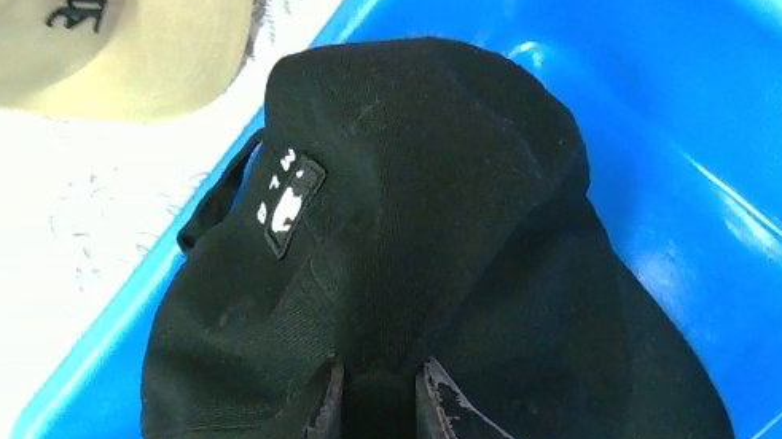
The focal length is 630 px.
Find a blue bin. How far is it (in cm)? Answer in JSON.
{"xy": [725, 96], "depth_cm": 26.7}
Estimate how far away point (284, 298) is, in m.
0.17
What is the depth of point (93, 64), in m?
0.36
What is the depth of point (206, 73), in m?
0.39
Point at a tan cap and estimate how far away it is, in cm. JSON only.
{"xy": [70, 8], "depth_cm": 29.9}
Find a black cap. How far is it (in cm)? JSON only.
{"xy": [411, 223], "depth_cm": 15.1}
